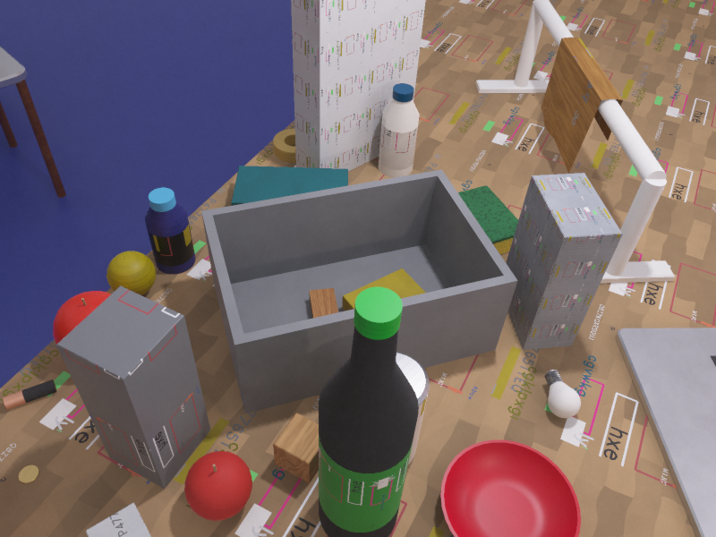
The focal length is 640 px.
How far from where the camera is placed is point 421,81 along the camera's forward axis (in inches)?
47.08

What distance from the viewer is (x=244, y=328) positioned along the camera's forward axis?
2.510 feet

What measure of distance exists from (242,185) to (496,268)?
15.25 inches

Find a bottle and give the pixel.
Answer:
(366, 426)

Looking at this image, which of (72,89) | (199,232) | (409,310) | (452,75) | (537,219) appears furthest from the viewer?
(72,89)

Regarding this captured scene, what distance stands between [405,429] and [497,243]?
443mm

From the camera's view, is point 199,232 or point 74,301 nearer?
point 74,301

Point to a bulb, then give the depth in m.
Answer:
(561, 396), 0.683 m

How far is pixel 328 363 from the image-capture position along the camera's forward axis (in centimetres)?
67.3

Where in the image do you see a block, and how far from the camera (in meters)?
[298,447], 0.618 meters

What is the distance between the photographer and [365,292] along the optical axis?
41.2cm

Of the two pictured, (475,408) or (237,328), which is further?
(475,408)

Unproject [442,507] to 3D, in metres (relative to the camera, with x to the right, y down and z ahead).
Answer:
(0.079, 0.222, 0.597)

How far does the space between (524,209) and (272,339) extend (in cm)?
32.3

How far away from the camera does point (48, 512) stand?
1.986ft

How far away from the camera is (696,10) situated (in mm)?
1477

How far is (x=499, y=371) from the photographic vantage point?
74.1 cm

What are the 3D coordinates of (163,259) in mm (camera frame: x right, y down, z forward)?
(-245, -12, 807)

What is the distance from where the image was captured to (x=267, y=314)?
2.566ft

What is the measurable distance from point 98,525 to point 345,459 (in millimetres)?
244
